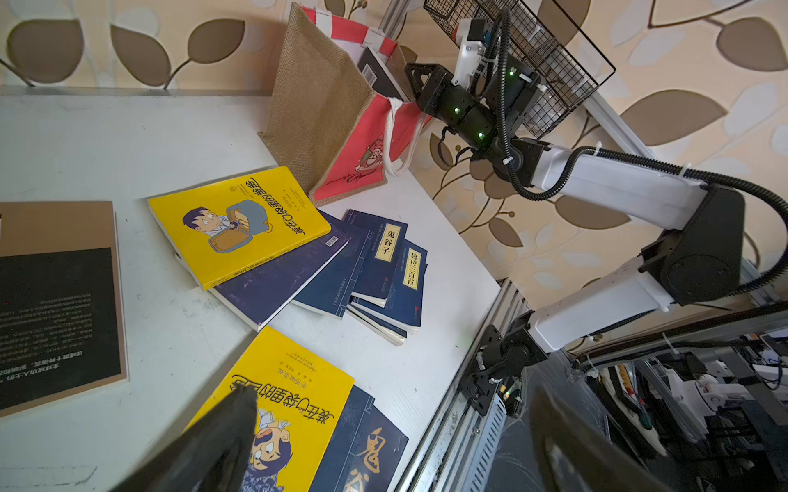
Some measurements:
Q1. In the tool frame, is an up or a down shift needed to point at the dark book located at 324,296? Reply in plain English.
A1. In the gripper's own frame, the vertical direction toward the dark book located at 324,296 is down.

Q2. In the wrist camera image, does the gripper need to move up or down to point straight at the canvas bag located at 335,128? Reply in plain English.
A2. In the wrist camera frame, the gripper points at the canvas bag by going up.

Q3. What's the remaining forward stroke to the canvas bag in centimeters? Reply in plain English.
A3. The remaining forward travel before the fingers are even with the canvas bag is 43.4 centimetres.

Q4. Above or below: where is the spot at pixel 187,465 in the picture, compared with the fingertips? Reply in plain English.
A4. The spot at pixel 187,465 appears below the fingertips in the picture.

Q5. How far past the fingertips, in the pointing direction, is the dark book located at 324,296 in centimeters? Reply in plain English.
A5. The remaining forward travel before the fingers are even with the dark book located at 324,296 is 28.6 centimetres.

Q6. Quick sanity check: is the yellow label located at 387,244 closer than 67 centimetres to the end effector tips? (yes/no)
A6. yes

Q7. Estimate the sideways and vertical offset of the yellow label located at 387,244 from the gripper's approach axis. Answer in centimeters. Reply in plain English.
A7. To center the yellow label located at 387,244 on the tool axis, the gripper moves 1.1 centimetres to the left and 15.2 centimetres down.

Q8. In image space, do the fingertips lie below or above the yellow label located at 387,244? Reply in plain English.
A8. The fingertips appear below the yellow label located at 387,244 in the camera image.

